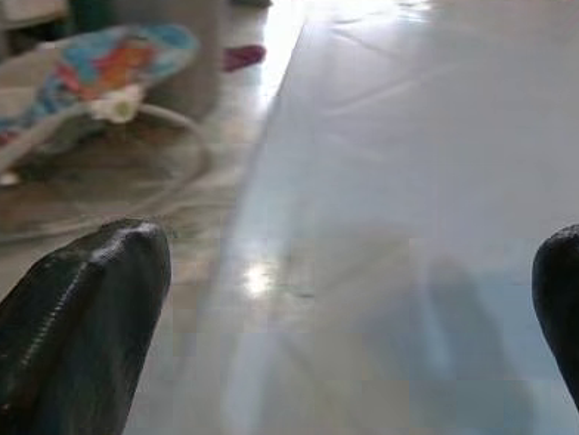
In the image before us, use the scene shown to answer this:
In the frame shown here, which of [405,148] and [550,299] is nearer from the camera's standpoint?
[550,299]

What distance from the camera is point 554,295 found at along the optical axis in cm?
9.4

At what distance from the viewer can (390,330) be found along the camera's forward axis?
214 millimetres

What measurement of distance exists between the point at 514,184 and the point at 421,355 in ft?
0.45

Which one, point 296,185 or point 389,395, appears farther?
point 296,185

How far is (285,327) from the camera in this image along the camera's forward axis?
0.21m

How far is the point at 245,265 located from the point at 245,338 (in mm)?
38

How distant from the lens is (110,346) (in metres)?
0.08

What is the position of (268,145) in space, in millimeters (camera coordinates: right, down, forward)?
(-11, -38, 317)

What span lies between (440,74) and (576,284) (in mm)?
357

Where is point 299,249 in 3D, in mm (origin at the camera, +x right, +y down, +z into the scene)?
(4, 13, 248)

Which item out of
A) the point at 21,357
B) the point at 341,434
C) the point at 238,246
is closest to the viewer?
the point at 21,357

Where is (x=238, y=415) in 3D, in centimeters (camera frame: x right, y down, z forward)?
(-1.5, 6.0, 18.2)

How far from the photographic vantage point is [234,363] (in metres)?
0.20

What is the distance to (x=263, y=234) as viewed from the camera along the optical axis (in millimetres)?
254

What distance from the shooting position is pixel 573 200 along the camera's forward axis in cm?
29.3

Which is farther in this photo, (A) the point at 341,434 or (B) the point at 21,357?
(A) the point at 341,434

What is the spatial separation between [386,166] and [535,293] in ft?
0.69

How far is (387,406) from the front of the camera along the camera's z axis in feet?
0.62

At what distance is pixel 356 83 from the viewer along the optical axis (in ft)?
1.30

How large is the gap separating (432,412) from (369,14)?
0.41 meters

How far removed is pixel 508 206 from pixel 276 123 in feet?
0.44

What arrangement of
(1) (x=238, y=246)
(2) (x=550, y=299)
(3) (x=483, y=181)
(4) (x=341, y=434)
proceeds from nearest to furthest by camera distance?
(2) (x=550, y=299) → (4) (x=341, y=434) → (1) (x=238, y=246) → (3) (x=483, y=181)
